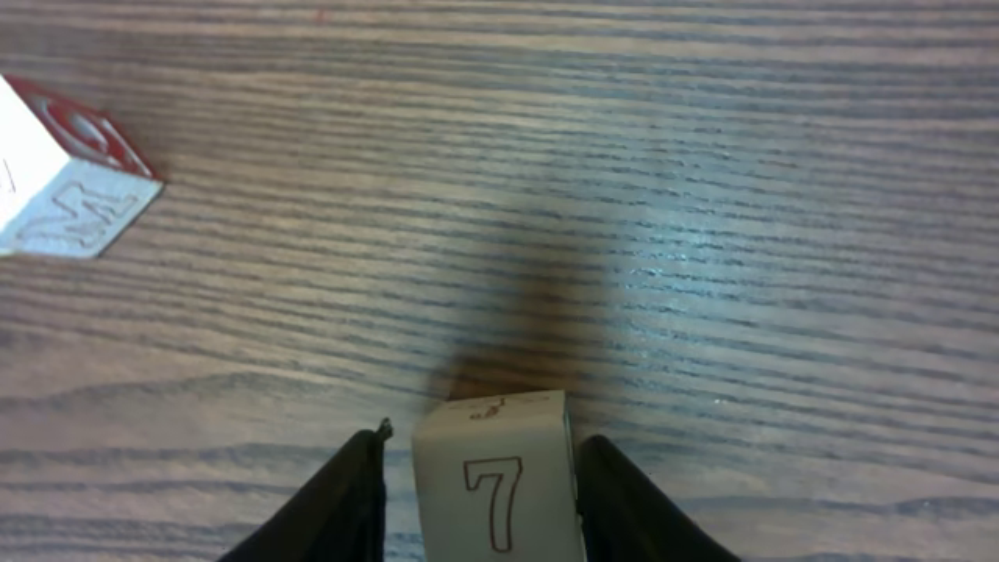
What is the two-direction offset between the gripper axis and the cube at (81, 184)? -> left 0.100 meters, up 0.042 meters
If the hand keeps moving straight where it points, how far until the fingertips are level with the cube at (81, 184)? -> approximately 0.047 meters
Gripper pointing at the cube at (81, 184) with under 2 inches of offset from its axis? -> no
